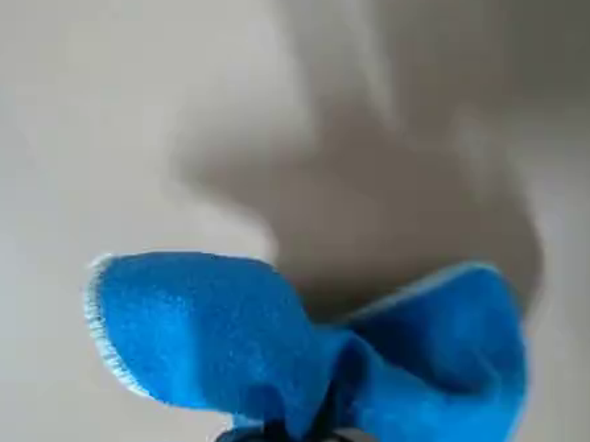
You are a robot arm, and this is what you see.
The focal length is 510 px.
Compare the depth of the surface at <48, 272> and the surface at <325, 50>; which is closer to the camera? Reply in plain English.
Weighing the surface at <48, 272> against the surface at <325, 50> for camera distance, the nearer is the surface at <325, 50>.
The surface at <185, 267> and the surface at <12, 1>: which of them is farther from the lens? Reply in plain English.
Of the surface at <185, 267> and the surface at <12, 1>, the one sitting further away is the surface at <12, 1>.
Report the depth value at the surface at <409, 23>. Roughly is fine. Reply in plain English.
The camera sees the surface at <409, 23> at a depth of 0.16 meters.
Range to the surface at <135, 94>? Roughly is fine. Reply in plain English.
Relative to the camera, the surface at <135, 94> sits at a depth of 0.20 meters.
For the log: distance between the surface at <135, 94> and the surface at <126, 115>? Roughly is fine. Reply in plain English.
Between the surface at <135, 94> and the surface at <126, 115>, the distance is 0.01 meters.
Please report the distance between the lens and the surface at <126, 115>. Roughly is fine. Reply in plain English.
From the viewpoint of this photo, the surface at <126, 115> is 0.20 meters away.
